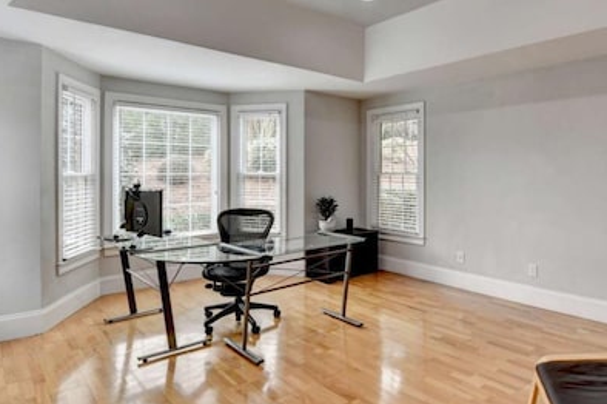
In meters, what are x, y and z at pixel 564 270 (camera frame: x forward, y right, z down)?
(3.65, 2.50, 0.65)

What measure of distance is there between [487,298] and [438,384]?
1.95m

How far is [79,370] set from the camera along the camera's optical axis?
3.06 m

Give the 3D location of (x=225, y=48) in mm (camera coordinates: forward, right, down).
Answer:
(3494, -632, -1307)

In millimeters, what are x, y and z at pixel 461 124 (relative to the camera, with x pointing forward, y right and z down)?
(4445, 1829, -899)

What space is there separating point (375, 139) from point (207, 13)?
2.87 m

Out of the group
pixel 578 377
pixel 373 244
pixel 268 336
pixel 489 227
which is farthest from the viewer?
pixel 373 244

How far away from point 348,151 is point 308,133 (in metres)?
0.70

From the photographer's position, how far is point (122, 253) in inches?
149

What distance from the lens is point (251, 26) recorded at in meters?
3.57

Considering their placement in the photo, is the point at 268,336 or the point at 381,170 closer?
the point at 268,336

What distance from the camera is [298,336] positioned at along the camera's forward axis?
11.4ft

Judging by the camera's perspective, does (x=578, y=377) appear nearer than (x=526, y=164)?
Yes

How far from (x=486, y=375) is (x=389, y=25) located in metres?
3.26

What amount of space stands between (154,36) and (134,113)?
1.89 m

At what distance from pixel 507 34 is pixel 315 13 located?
182 centimetres

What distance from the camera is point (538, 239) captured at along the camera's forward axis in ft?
12.6

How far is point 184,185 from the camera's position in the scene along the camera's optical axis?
527 cm

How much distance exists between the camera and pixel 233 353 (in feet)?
10.6

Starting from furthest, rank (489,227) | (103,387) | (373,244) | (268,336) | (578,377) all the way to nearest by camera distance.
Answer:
(373,244) → (489,227) → (268,336) → (103,387) → (578,377)

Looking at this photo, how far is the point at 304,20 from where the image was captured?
385 cm

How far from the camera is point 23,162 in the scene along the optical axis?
3.64 meters

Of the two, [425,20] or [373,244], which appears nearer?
[425,20]
